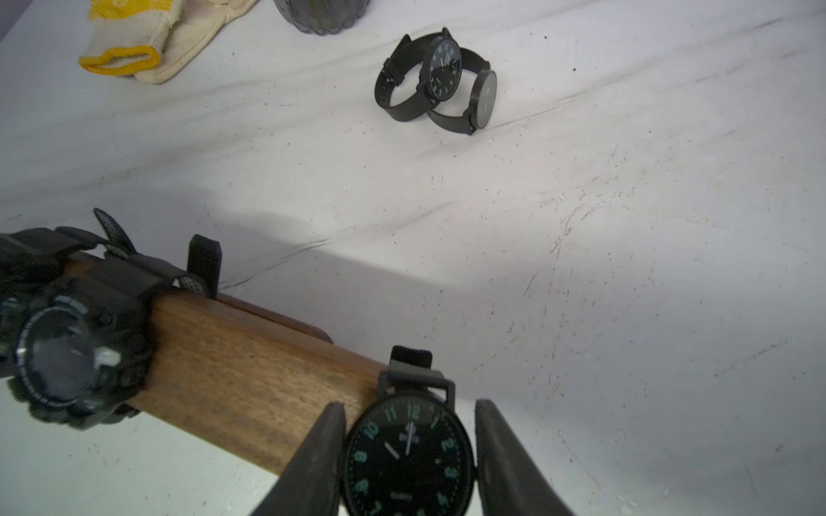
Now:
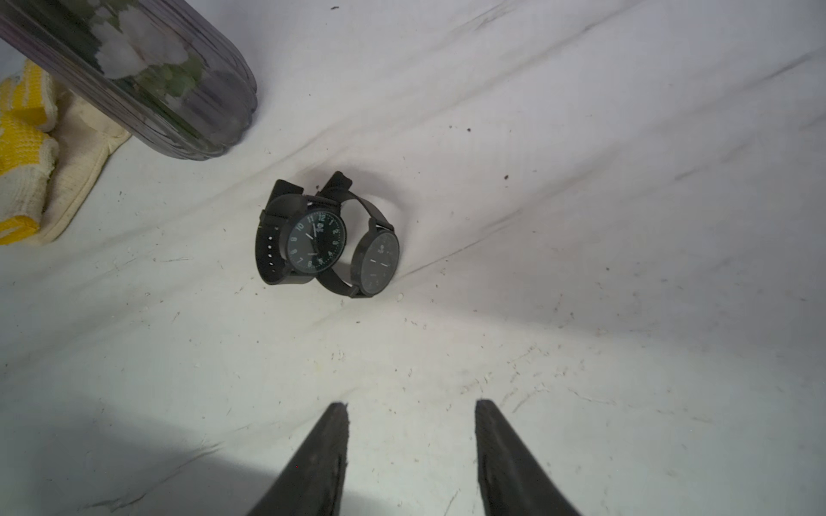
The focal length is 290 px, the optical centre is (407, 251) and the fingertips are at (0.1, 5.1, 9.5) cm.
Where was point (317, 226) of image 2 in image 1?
[448, 57]
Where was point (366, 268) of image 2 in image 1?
[481, 98]
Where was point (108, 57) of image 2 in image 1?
out of view
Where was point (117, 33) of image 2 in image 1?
out of view
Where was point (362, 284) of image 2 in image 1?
[476, 112]
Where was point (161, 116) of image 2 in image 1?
out of view
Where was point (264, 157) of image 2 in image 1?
[373, 39]
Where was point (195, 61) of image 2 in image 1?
out of view
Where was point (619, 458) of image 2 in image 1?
[660, 249]
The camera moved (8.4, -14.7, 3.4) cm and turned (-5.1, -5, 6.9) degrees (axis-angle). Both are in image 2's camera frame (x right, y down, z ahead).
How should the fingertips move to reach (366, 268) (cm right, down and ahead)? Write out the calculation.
Same point in image 1: (481, 98)
Lens distortion: small
With the camera's turn undone = (481, 98) rotated by (5.1, 5, -6.9) degrees = (491, 49)
Disparity in y = 49 - 268 = -219 px
Pixels from centre = 49 - 251 = -202 px
Depth = (focal length × move down - pixels from centre × move ahead) / disparity = (290 × (-14.7) - (-202) × 3.4) / (-219) = (-4263 - (-686.8)) / (-219) = -3576.2 / (-219) = 16.3 cm
Right of the camera ≈ -2.3 cm
Down from the camera ≈ 0.8 cm
Offset = (right, down, depth) - fingertips = (-2.3, 0.8, 16.3) - (0.1, 5.1, 9.5) = (-2.4, -4.3, 6.8) cm
Between the fingers? no
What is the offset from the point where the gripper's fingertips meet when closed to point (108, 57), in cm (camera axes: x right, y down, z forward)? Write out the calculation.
Same point in image 1: out of view, so can't triangulate
Estimated depth ≈ 16.6 cm
Right of the camera ≈ -17.2 cm
Down from the camera ≈ -10.4 cm
Offset = (right, down, depth) - fingertips = (-17.2, -10.4, 16.6) - (0.1, 5.1, 9.5) = (-17.3, -15.5, 7.1) cm
Between the fingers? no
